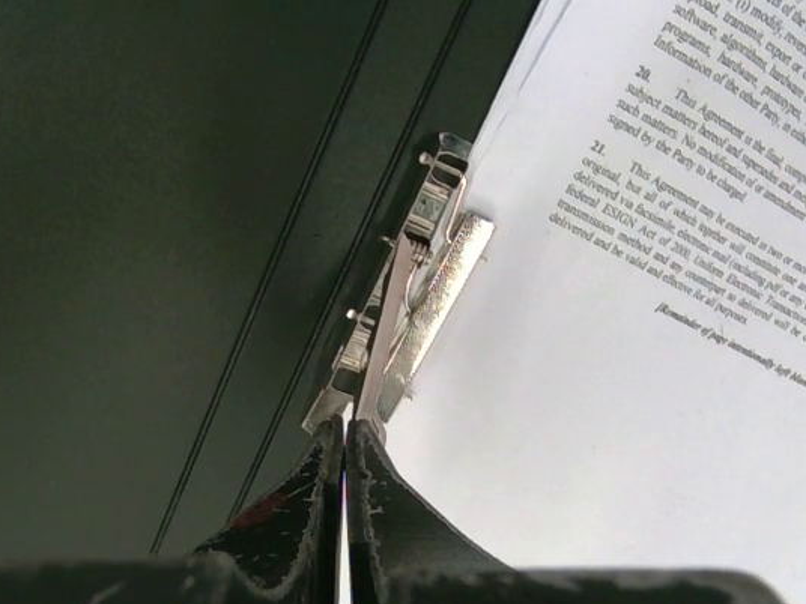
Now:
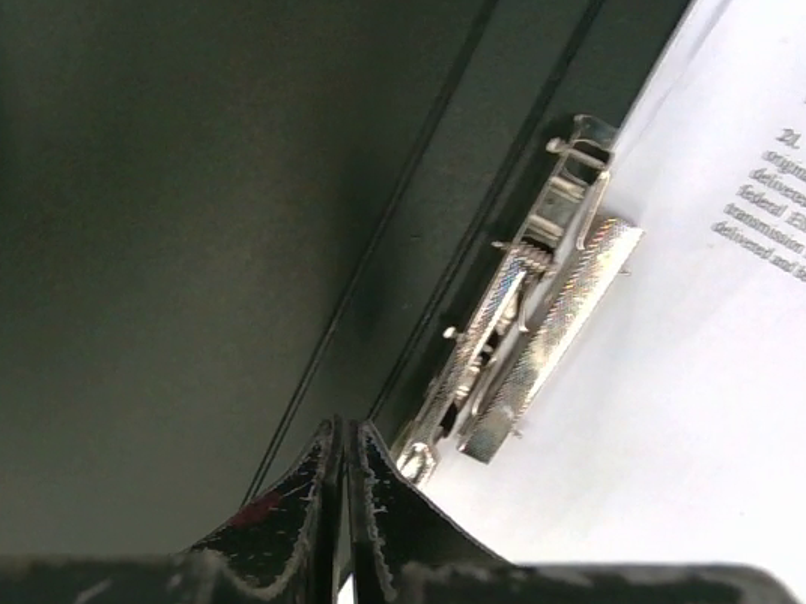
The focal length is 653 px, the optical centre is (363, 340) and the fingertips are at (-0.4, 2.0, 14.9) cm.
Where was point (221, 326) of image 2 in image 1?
[154, 318]
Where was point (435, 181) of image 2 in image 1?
[329, 189]
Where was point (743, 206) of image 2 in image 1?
[569, 200]
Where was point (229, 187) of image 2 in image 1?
[155, 197]
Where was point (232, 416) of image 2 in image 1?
[166, 397]
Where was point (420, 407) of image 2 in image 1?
[329, 379]
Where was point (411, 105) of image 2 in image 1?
[307, 127]
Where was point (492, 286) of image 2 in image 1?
[382, 274]
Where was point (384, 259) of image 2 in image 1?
[291, 255]
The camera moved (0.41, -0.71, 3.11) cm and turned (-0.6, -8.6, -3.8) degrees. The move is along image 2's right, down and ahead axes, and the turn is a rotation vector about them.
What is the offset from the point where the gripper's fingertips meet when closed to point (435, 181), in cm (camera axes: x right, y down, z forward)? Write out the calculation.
Match in image 1: (329, 189)
Lens distortion: small
With the camera's turn undone = (329, 189) rotated by (0.6, 8.6, 3.8) degrees = (438, 182)
Parallax in x = 438 − 435 = 3 px, too small to triangulate
Estimated depth ≈ 14.7 cm
Right of the camera = (x − centre x) × depth / focal length = (435 − 363) × 14.7 / 653 = 1.6 cm
Down from the camera = (y − centre y) × depth / focal length = (181 − 340) × 14.7 / 653 = -3.6 cm
Offset = (right, down, depth) − fingertips = (1.6, -3.6, 14.7) − (-0.4, 2.0, 14.9) = (2.0, -5.6, -0.2) cm
Between the fingers? no
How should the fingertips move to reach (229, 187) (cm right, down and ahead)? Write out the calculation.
Match in image 1: (155, 197)
Lens distortion: small
With the camera's turn undone = (155, 197) rotated by (0.6, 8.6, 3.8) degrees = (268, 185)
Parallax in x = 268 − 229 = 39 px
Pixels from centre = 268 − 363 = -95 px
Depth = (focal length × move right − pixels from centre × move ahead) / parallax = (653 × 0.41 − (-95) × 3.11) / 39 = (267.73 − (-295.45)) / 39 = 563.18 / 39 = 14.4 cm
Right of the camera = (x − centre x) × depth / focal length = (229 − 363) × 14.4 / 653 = -3.0 cm
Down from the camera = (y − centre y) × depth / focal length = (187 − 340) × 14.4 / 653 = -3.4 cm
Offset = (right, down, depth) − fingertips = (-3.0, -3.4, 14.4) − (-0.4, 2.0, 14.9) = (-2.6, -5.4, -0.5) cm
Between the fingers? no
